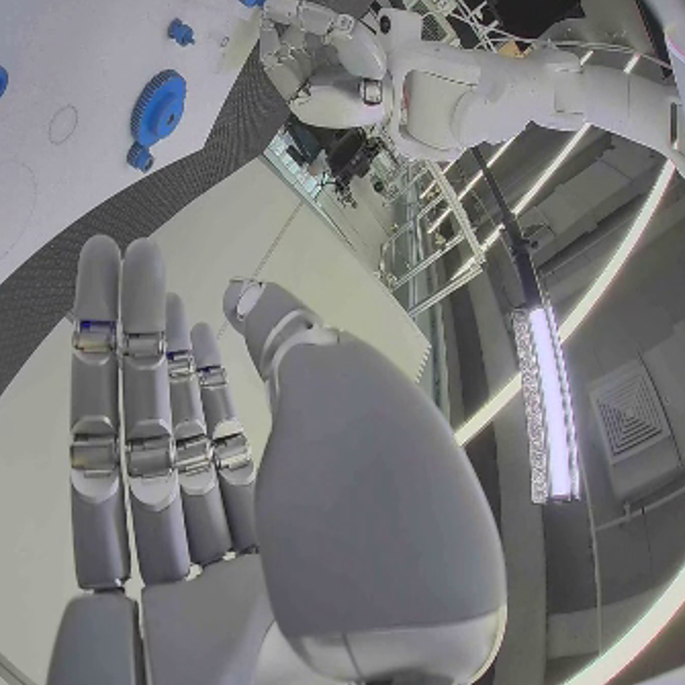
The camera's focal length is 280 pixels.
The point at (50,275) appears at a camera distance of 17.8 cm.
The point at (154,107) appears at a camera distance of 17.2 cm.
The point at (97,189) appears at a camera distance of 18.0 cm.
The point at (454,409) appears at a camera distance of 262.3 cm.
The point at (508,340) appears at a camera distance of 248.6 cm.
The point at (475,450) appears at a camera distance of 239.8 cm.
